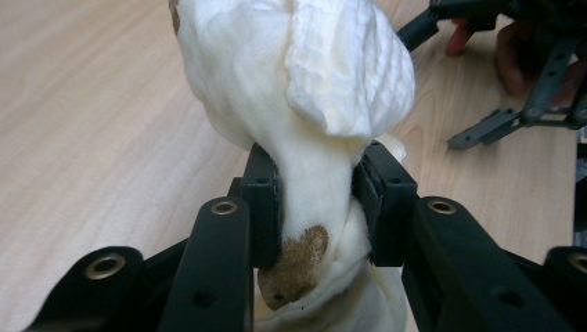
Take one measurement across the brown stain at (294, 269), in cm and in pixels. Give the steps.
Physical size: about 2.6 cm
Endpoints: (264, 299), (327, 237)
Apparent size = sqrt((327 - 264)^2 + (299 - 237)^2) = 88 px
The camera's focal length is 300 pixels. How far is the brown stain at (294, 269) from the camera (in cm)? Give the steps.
Distance = focal length * physical size / apparent size = 300 * 2.6 / 88 = 8.9 cm
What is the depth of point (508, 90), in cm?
24.8
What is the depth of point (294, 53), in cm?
8.1
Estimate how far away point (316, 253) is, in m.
0.084
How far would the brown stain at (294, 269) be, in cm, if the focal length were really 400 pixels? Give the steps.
Distance = focal length * physical size / apparent size = 400 * 2.6 / 88 = 11.8 cm
